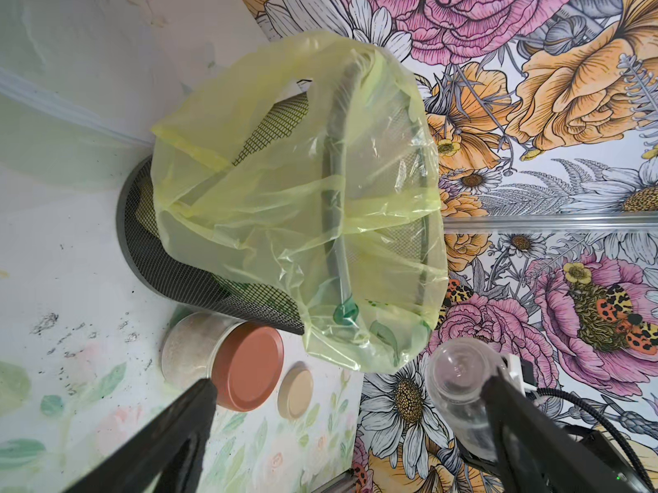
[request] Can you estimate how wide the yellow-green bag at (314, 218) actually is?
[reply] 17.9 cm
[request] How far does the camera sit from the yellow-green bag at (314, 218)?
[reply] 14.0 cm
